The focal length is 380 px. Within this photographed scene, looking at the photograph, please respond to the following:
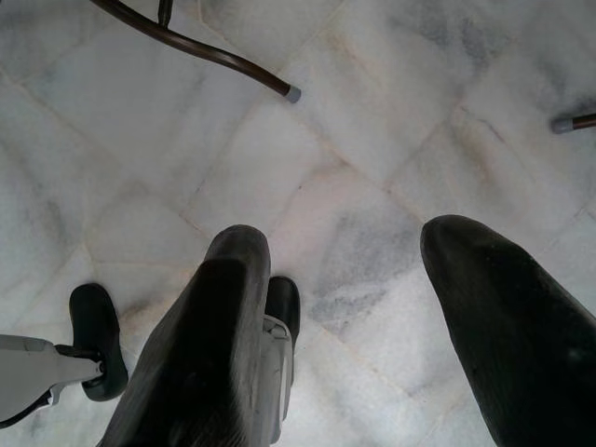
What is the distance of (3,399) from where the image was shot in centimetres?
38.8

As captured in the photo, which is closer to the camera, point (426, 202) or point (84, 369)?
point (84, 369)

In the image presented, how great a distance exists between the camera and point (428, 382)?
622 mm

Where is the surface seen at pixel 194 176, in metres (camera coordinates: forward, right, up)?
(0.659, -0.180, 0.072)

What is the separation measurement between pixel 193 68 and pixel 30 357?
512mm

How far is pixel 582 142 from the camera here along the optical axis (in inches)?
25.80

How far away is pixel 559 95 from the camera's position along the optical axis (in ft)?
2.15

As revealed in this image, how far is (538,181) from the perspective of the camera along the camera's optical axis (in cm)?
65.1

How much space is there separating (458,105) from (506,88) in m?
0.09

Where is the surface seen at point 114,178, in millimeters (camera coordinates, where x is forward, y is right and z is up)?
(660, -324, 69)

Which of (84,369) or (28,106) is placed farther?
(28,106)

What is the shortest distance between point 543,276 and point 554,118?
736mm

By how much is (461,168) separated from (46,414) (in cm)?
84.0

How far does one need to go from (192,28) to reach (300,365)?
63.6 centimetres

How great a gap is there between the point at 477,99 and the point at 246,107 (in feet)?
1.37

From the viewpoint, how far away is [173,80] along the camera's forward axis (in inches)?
26.46

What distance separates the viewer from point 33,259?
0.65 m

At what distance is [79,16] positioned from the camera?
68.4cm

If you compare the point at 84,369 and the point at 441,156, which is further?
the point at 441,156

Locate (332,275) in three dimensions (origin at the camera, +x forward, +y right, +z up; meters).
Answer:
(0.636, 0.064, -0.100)

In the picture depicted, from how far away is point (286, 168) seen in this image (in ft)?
2.16
